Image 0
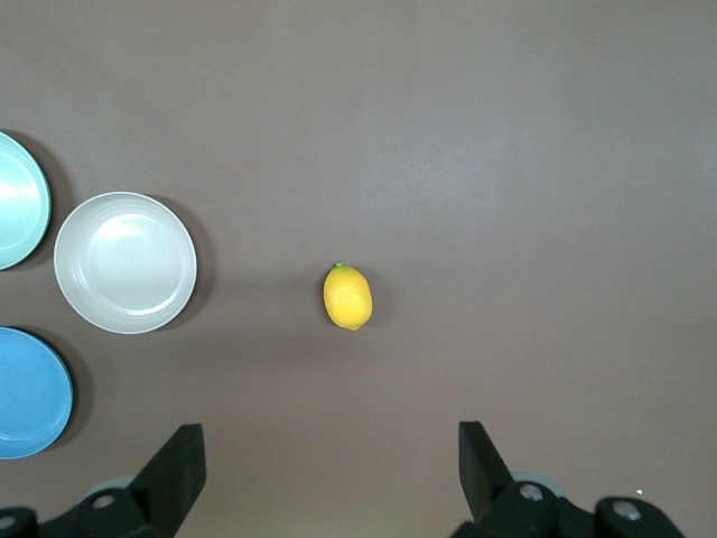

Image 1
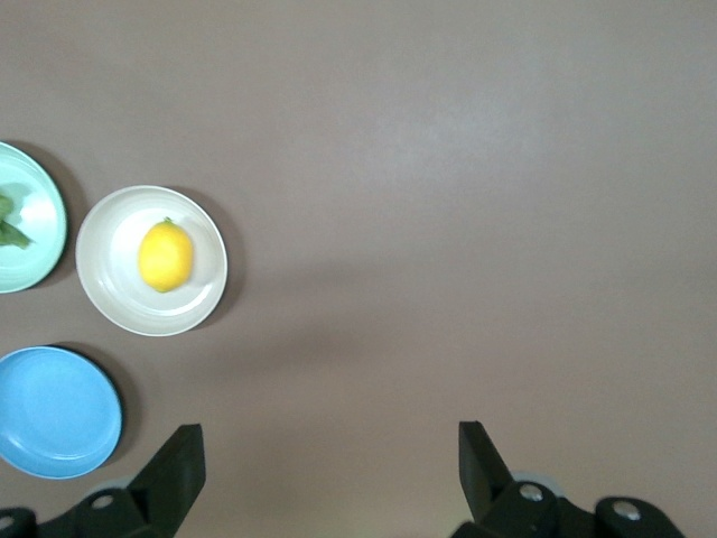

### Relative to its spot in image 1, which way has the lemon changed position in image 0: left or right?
right

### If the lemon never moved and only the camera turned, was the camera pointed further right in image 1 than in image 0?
yes

